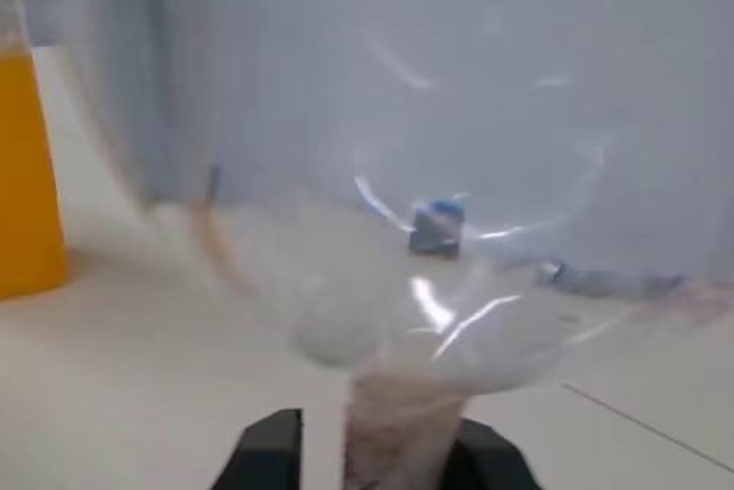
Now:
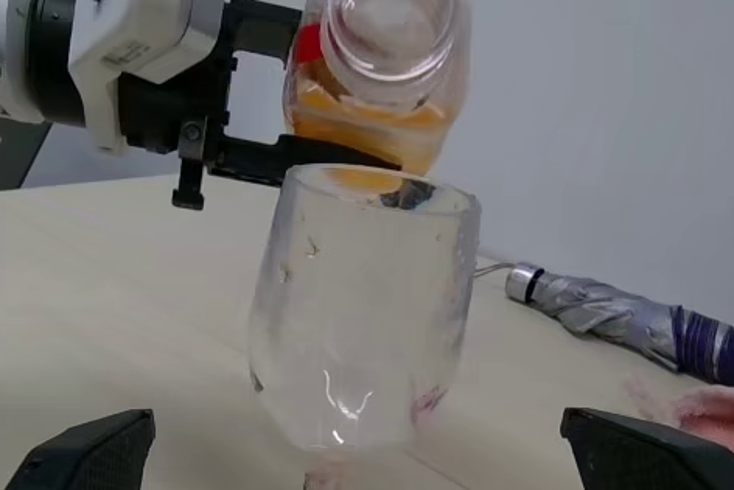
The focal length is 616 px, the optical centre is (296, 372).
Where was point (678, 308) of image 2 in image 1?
out of view
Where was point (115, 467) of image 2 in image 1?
on the gripper
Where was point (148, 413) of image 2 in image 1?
on the gripper
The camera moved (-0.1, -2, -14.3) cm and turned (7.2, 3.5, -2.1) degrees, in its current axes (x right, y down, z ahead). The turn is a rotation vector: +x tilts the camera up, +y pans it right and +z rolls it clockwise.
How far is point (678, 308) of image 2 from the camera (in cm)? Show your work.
Match in image 1: out of view, so can't triangulate
Depth ≈ 50.1 cm
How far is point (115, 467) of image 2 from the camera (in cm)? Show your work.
Match in image 1: it moves with the camera, so can't triangulate
Depth ≈ 8.5 cm
